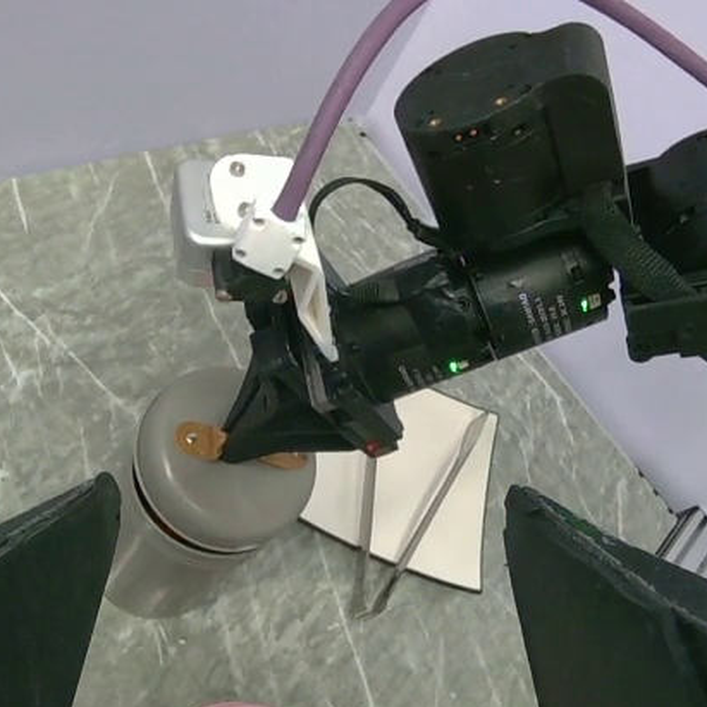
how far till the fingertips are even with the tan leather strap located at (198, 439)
It's 5.6in.

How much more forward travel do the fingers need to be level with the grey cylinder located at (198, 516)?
Estimated 4.2in.

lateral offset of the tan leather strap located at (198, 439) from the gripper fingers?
Roughly 2.8in to the left for the tan leather strap located at (198, 439).

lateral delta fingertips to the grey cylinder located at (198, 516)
Around 2.7in to the left.

